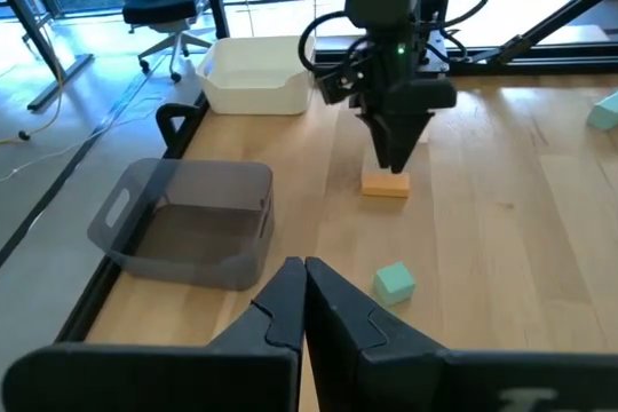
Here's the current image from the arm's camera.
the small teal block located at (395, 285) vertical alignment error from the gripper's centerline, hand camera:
14.7 cm down.
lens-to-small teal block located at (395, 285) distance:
38.2 cm.
